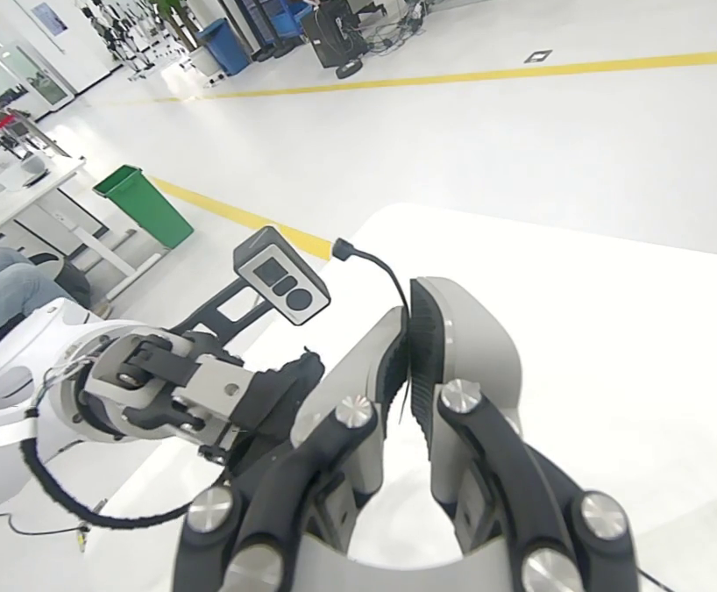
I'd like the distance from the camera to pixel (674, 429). 26cm.
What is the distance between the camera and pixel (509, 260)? 44cm.
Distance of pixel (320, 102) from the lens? 331cm.
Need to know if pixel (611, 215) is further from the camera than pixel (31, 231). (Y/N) N.
